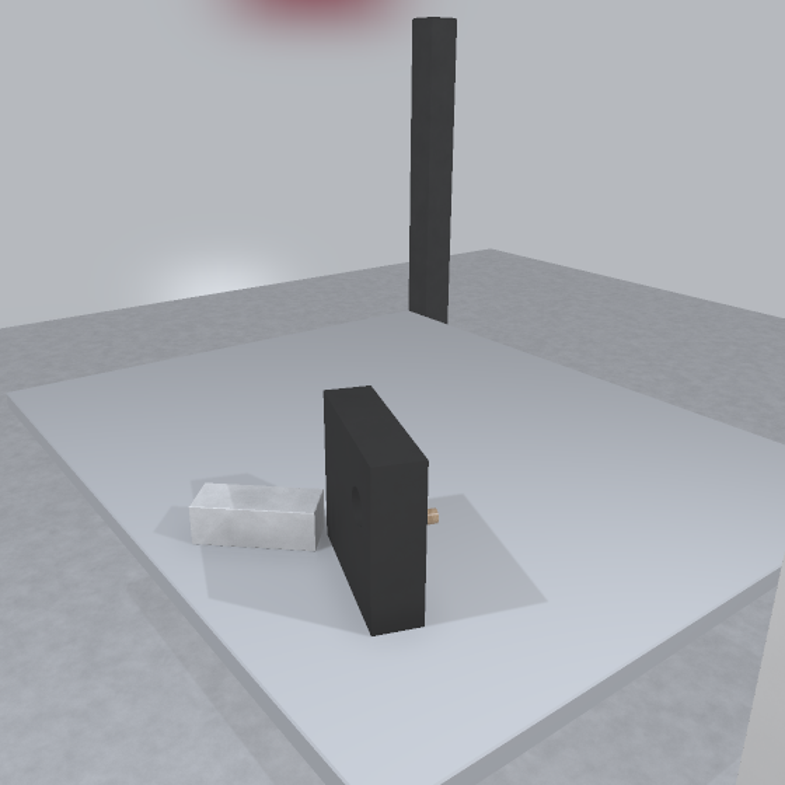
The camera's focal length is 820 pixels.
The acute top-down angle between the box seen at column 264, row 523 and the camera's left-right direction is 6°.
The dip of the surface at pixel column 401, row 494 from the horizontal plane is 90°.
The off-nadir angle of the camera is 68°.
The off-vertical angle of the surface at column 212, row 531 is 0°.
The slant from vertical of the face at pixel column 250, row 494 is 90°.
